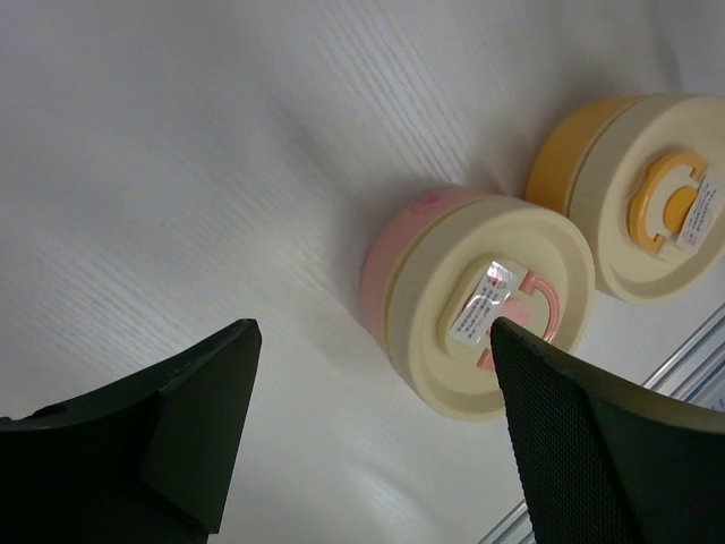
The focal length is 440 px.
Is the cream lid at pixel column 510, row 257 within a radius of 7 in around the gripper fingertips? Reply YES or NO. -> YES.
